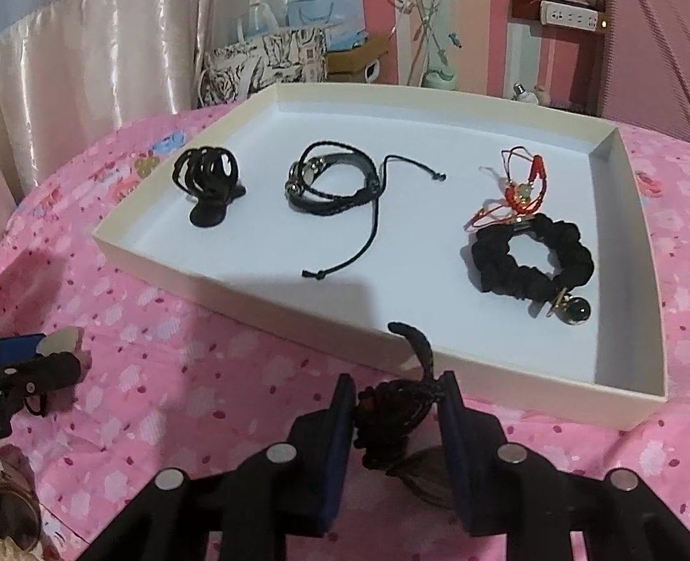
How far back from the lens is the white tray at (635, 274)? Approx. 15.0 centimeters
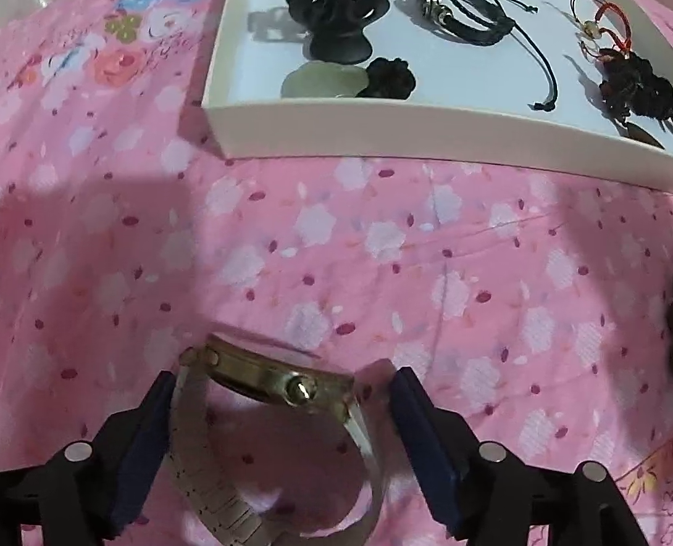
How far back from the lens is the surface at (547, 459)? Approx. 11.2 centimeters
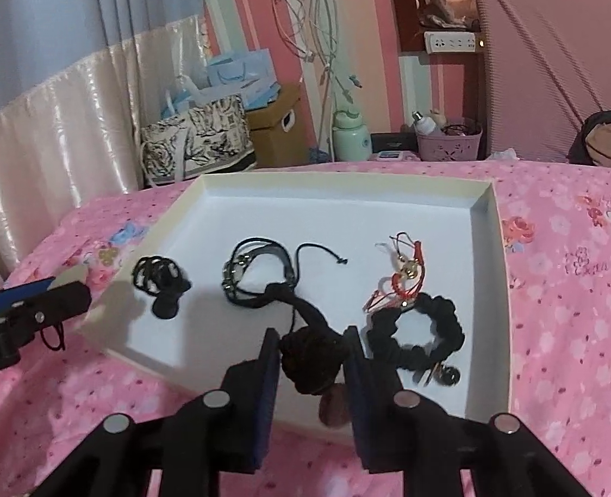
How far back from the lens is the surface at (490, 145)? Approx. 78.9 centimeters
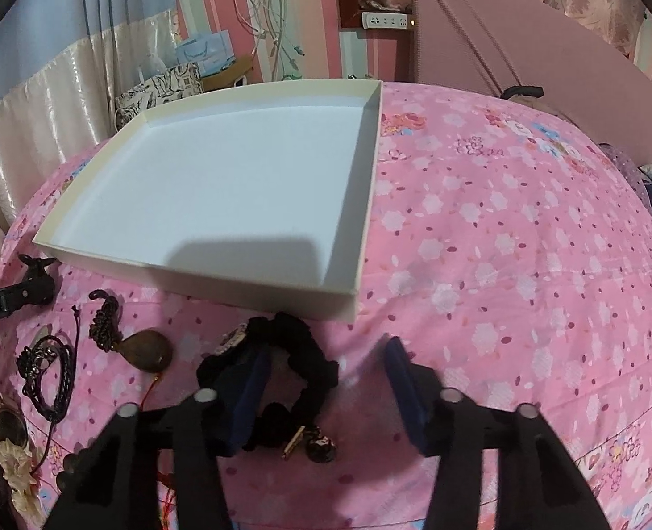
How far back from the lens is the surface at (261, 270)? Approx. 15.4 centimeters
